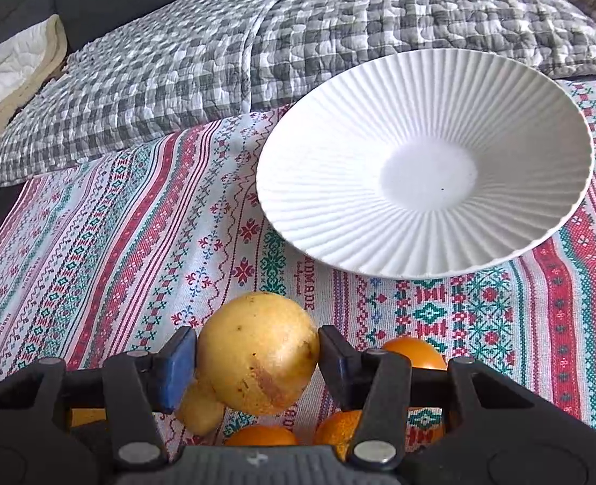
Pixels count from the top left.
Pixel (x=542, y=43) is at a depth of 0.25 m.
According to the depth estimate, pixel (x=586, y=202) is 0.20 m from the camera.
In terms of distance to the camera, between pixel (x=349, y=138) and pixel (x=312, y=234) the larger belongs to pixel (x=349, y=138).
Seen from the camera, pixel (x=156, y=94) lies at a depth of 0.40 m.
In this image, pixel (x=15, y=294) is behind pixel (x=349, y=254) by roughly 0.14 m.
